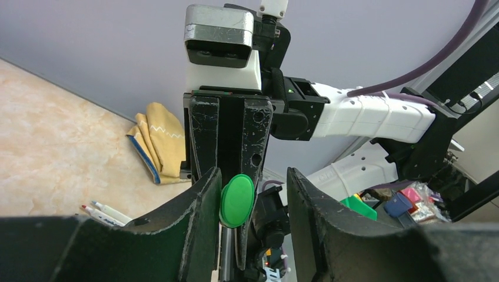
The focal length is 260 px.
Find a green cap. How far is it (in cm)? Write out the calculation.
Pixel: (238, 192)
Edges: (233, 227), (240, 174)
Apparent size = √((240 - 233)² + (227 - 174)²) = 53 px
Physical size ≈ 2.7 cm
Distance from the camera = focal length × physical size / apparent size = 260 × 2.7 / 53 = 13.2 cm
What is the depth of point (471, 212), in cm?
335.4
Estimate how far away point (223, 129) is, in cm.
19.9
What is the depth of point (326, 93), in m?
0.325
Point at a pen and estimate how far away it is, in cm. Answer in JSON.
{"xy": [106, 208], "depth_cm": 41.2}
